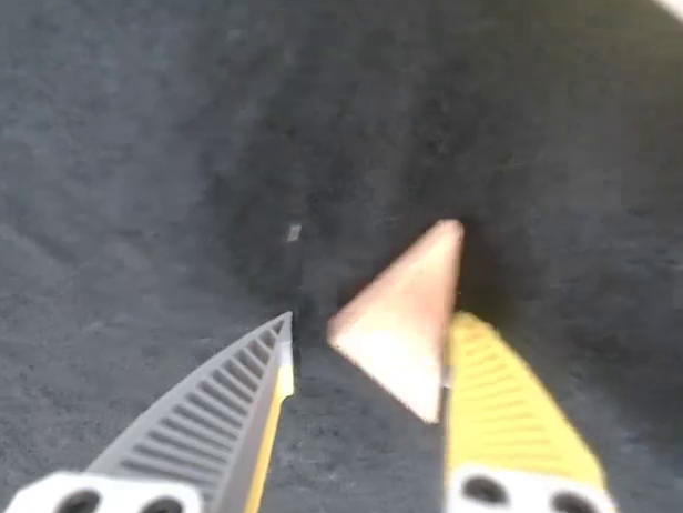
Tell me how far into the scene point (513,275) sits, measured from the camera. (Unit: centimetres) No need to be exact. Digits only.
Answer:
11
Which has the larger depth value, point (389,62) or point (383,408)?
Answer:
point (383,408)
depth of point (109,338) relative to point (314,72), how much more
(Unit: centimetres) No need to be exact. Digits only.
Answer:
3
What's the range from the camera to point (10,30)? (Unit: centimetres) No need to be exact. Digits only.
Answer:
10
